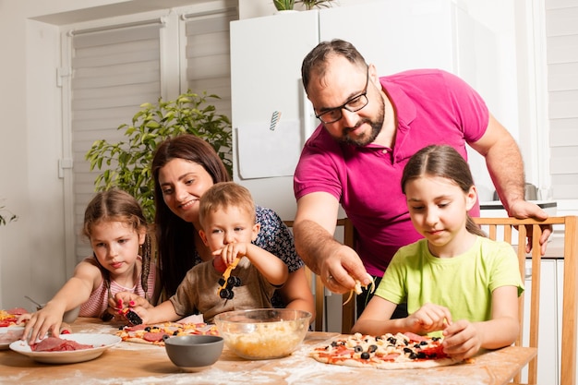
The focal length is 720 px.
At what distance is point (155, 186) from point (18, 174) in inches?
122

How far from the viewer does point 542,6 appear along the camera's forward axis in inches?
147

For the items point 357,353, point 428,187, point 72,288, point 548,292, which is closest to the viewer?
point 357,353

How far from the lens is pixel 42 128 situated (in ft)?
17.3

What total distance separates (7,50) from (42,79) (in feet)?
1.02

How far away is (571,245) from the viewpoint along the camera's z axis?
5.85 feet

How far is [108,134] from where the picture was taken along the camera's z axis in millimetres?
5160

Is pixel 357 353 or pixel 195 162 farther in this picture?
pixel 195 162

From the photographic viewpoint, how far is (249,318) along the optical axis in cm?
162

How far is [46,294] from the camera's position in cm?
524

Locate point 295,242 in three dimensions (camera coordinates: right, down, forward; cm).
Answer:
(2, 14, 199)

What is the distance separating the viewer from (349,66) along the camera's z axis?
2016 millimetres

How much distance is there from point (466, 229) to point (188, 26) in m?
3.42

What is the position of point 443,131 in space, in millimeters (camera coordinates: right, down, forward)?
(467, -184, 2184)

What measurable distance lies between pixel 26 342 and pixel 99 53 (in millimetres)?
3865

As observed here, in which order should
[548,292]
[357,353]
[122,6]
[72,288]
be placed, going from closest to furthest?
1. [357,353]
2. [72,288]
3. [548,292]
4. [122,6]

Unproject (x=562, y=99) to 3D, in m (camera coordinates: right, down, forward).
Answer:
(1.40, -0.48, 3.71)

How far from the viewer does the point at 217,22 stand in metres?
4.73

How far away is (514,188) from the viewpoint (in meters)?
2.11

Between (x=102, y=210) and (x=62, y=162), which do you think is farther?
(x=62, y=162)

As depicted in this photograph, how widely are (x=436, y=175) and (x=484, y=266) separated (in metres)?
0.24

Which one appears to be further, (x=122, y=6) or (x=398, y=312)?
(x=122, y=6)

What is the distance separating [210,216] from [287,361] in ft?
1.99
